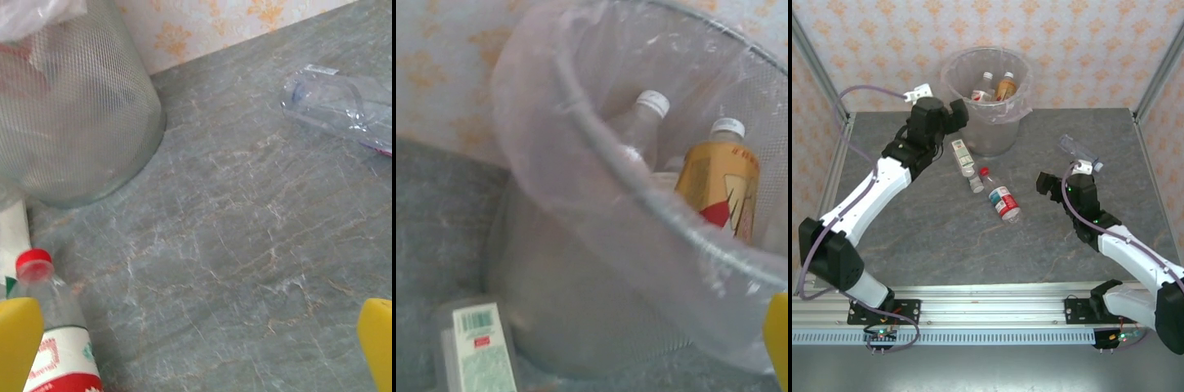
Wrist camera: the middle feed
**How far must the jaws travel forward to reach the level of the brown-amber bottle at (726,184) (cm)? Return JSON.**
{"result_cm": 21.3}

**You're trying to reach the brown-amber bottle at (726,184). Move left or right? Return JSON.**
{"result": "right"}

